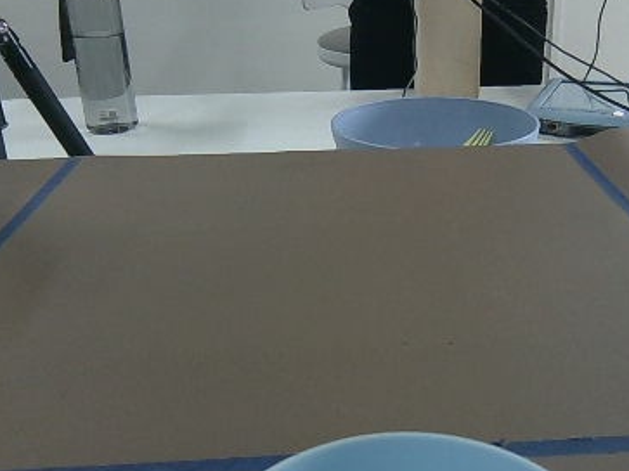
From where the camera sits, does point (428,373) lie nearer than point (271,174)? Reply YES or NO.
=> YES.
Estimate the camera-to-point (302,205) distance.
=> 21.7 in.
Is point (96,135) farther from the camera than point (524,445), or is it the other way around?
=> Point (96,135).
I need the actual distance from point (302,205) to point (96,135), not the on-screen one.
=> 25.0 in.
